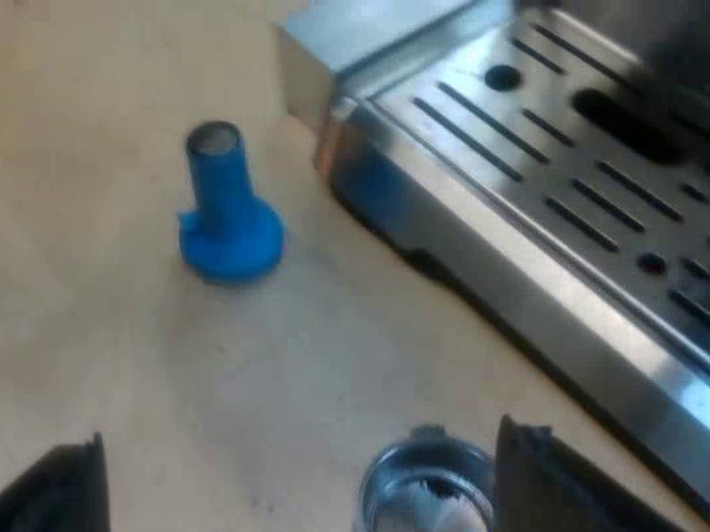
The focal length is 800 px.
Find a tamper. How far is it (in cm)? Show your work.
Pixel: (226, 211)
Edge pixels: (230, 123), (230, 284)
Size in the image = 284 - 123 = 161 px
True size: about 7.7 cm
Distance = focal length * true size / size in the image = 800 * 7.7 / 161 = 38.3 cm
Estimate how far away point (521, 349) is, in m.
0.360
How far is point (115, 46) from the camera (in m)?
0.519
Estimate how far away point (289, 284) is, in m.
0.398
